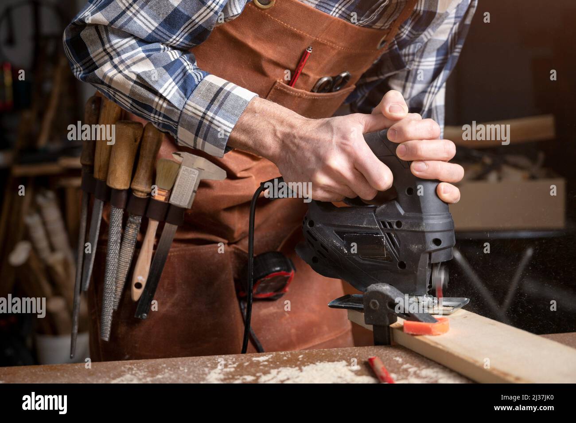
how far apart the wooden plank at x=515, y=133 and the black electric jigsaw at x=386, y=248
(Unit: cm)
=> Close to 76.0 centimeters.
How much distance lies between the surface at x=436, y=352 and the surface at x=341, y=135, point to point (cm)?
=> Looks like 25.0 centimeters.
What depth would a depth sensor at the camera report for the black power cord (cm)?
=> About 99.9 centimeters.
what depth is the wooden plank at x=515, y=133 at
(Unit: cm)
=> About 153.9 centimeters.
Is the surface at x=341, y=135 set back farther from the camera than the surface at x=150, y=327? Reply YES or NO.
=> NO
